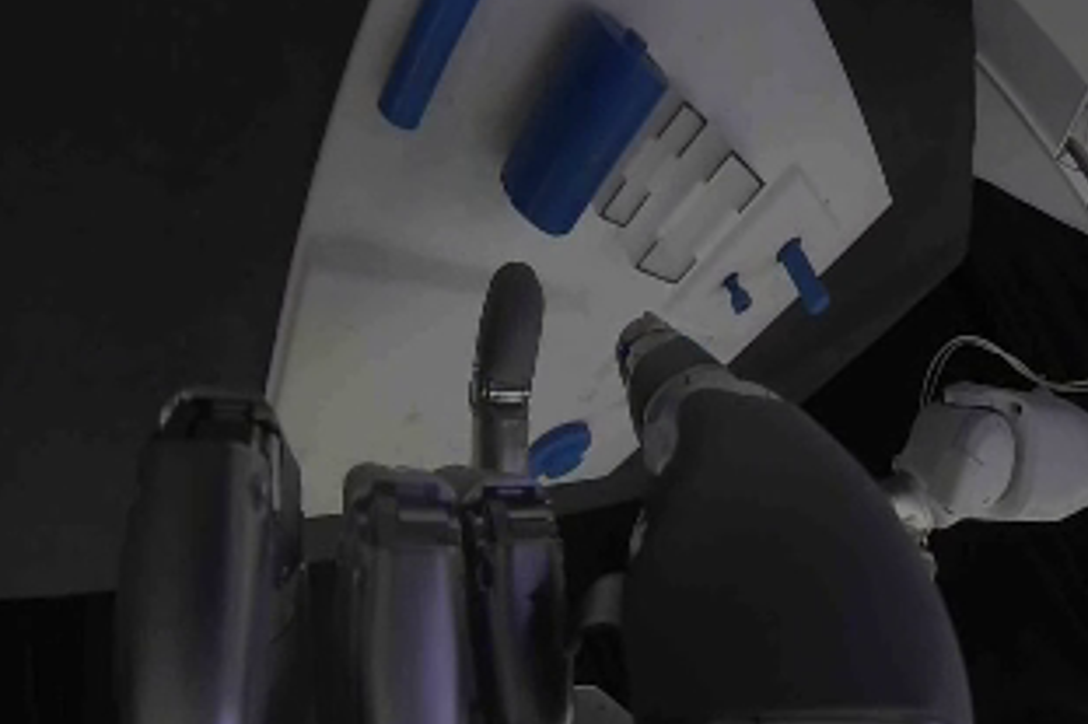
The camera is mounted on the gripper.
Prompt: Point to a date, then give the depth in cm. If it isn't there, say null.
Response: null

